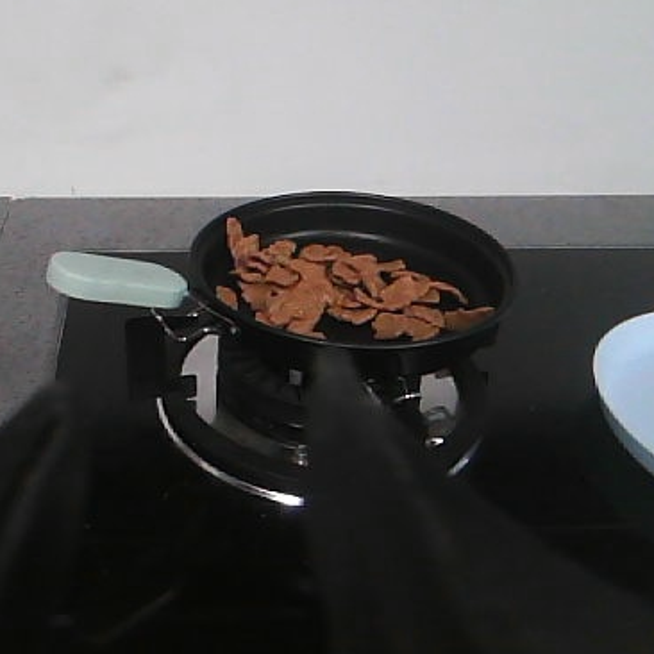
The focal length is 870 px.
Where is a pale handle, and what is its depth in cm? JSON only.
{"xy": [79, 276], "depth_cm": 37.1}
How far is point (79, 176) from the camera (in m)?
0.715
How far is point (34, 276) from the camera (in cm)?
60.9
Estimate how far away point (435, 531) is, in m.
0.085
